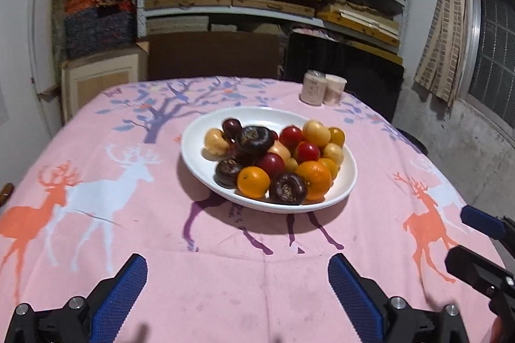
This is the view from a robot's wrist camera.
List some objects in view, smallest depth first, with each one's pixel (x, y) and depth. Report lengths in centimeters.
1. dark brown water chestnut: [290, 188]; 23.6 cm
2. orange fruit: [316, 176]; 24.1 cm
3. orange fruit: [253, 182]; 24.2 cm
4. dark brown water chestnut: [253, 140]; 25.7 cm
5. dark brown water chestnut: [227, 171]; 26.2 cm
6. red cherry tomato: [273, 164]; 26.5 cm
7. orange fruit: [333, 167]; 28.0 cm
8. red cherry tomato: [305, 151]; 28.0 cm
9. dark brown water chestnut: [231, 127]; 29.0 cm
10. white plate: [202, 167]; 29.1 cm
11. red cherry tomato: [290, 136]; 29.5 cm
12. orange fruit: [337, 137]; 31.5 cm
13. small jar: [314, 87]; 52.0 cm

